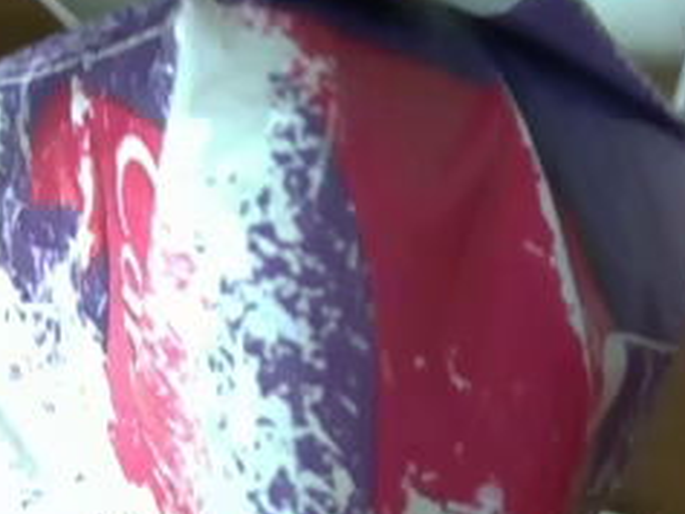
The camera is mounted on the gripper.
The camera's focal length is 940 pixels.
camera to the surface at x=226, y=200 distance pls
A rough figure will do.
Estimated at 0.07 m.
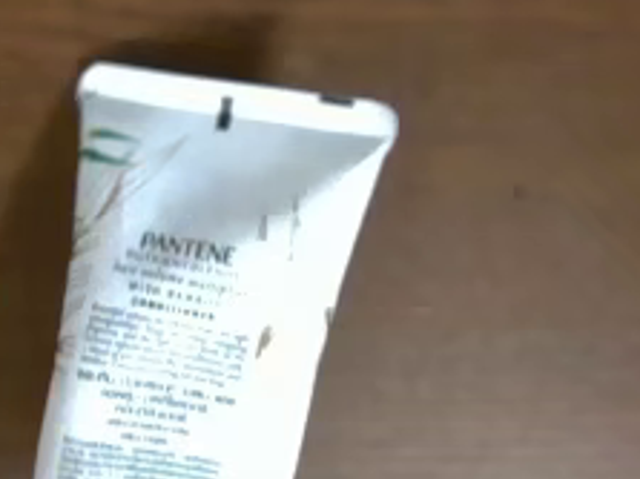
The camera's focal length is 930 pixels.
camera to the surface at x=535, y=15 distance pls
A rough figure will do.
Estimated at 0.26 m.
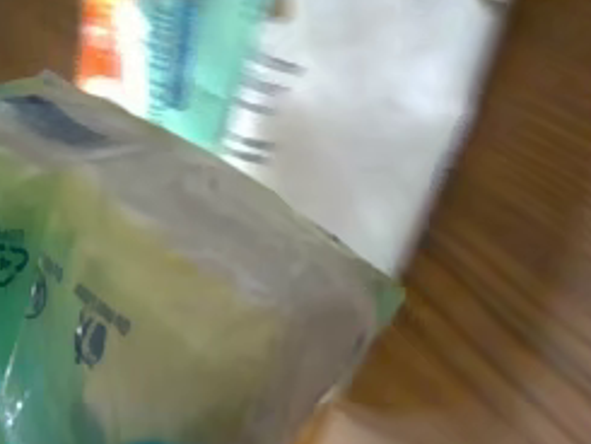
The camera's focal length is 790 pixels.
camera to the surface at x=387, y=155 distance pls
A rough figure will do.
Estimated at 0.20 m.
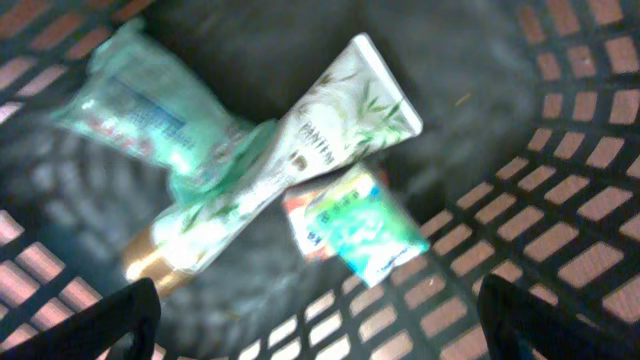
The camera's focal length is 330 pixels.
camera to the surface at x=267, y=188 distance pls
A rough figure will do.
Estimated at 0.20 m.
